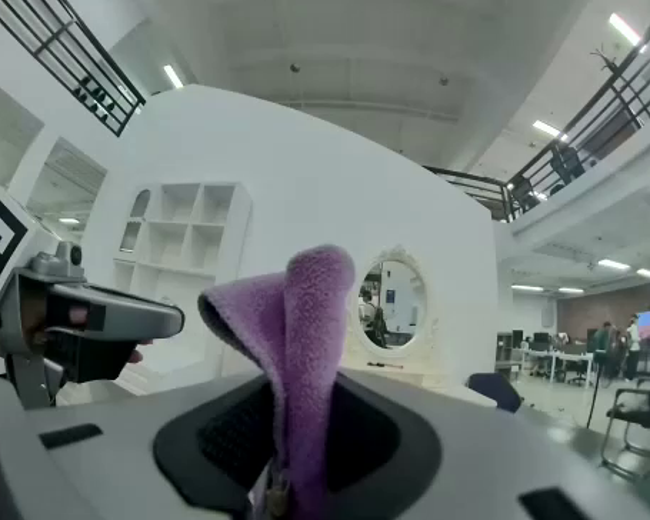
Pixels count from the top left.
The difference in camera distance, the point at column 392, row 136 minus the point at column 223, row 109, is 3.00 m.
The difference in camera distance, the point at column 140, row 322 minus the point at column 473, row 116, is -3.38 m.
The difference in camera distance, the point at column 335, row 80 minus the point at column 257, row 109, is 1.95 m.
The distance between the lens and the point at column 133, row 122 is 1.93 m.
